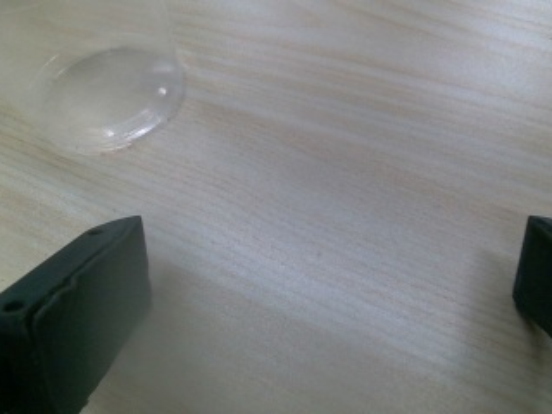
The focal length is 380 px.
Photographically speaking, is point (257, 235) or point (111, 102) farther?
point (111, 102)

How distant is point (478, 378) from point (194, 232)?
8.6 cm

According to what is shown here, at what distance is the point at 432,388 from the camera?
91mm

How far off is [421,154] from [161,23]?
11.3 centimetres

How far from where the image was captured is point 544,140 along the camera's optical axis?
0.395 feet

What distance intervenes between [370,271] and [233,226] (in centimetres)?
4.2

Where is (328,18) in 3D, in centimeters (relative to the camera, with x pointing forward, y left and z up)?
(15.0, -2.1, 7.7)

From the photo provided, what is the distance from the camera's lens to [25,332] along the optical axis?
55 mm

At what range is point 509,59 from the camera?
0.14 meters

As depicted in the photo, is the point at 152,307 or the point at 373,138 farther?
the point at 373,138

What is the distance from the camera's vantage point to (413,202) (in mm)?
113

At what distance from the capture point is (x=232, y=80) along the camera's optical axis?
139mm

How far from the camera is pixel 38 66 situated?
5.70 inches

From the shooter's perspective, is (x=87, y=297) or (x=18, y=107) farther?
(x=18, y=107)

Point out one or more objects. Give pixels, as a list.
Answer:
- glass (109, 95)

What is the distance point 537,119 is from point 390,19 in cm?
6.8

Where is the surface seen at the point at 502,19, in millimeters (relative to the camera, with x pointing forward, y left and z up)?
(146, -92, 76)

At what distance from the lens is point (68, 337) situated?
2.46 inches
